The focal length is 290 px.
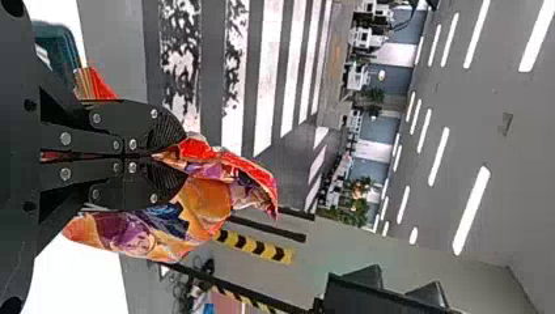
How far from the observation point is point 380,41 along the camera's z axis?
870.7 cm

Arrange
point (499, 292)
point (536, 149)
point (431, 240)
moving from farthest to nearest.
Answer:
1. point (431, 240)
2. point (536, 149)
3. point (499, 292)

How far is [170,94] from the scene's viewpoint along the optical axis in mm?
1788

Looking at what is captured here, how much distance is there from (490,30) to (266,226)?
474.7 centimetres

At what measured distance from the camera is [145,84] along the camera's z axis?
158.0 cm

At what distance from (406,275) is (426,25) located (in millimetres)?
11695

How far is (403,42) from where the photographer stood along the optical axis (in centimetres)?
1155.7

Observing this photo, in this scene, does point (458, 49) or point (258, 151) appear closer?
point (258, 151)

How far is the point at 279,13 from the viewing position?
10.381 feet

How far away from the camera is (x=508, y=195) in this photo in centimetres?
289.6

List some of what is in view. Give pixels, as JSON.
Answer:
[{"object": "snack bag", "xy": [202, 199]}]

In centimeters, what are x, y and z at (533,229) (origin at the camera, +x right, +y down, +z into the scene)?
(218.7, 63.4, 240.7)

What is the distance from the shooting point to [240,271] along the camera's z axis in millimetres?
2720

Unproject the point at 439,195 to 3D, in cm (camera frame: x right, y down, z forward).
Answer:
(300.7, 74.5, 525.5)

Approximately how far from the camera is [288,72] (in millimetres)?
3921

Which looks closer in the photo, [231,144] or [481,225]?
[231,144]

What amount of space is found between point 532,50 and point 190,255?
13.279ft

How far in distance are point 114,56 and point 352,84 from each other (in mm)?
7999
